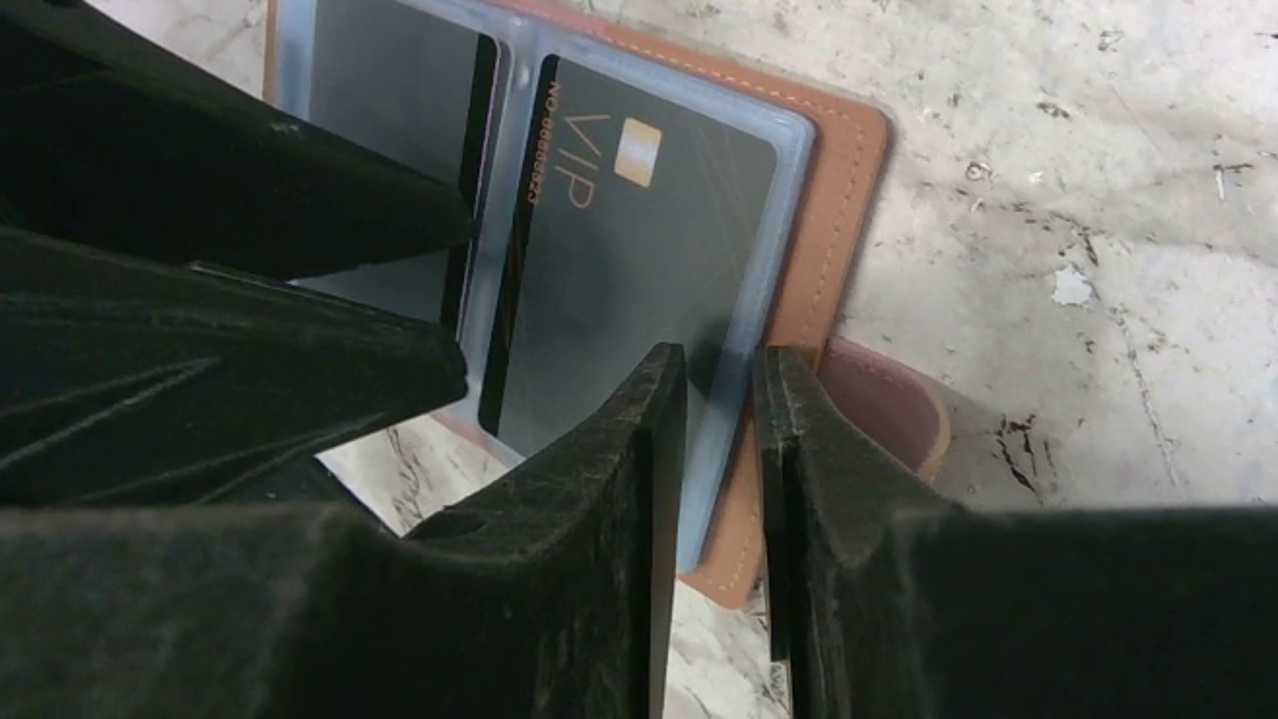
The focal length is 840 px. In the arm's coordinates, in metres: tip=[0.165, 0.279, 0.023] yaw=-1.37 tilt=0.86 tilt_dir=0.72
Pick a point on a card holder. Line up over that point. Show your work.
Card holder: pixel (849, 125)
Where the gripper would land: (734, 356)
Error right in the image ≈ 0.020 m
Error up in the image ≈ 0.041 m
Image right, in the arm's axes = (cos(yaw), sin(yaw)) = (cos(-1.37), sin(-1.37)) = (0.199, -0.980)
Image up, in the arm's axes = (-sin(yaw), cos(yaw)) = (0.980, 0.199)
Move = error right × image right + error up × image up = 0.020 × (0.199, -0.980) + 0.041 × (0.980, 0.199) = (0.044, -0.011) m
Goal = tip + move = (0.165, 0.279) + (0.044, -0.011) = (0.209, 0.268) m
Length of the move = √(0.044² + (-0.011)²) = 0.045 m
Lined up before the move (within 0.02 m)? 0.045 ≥ 0.02, so no
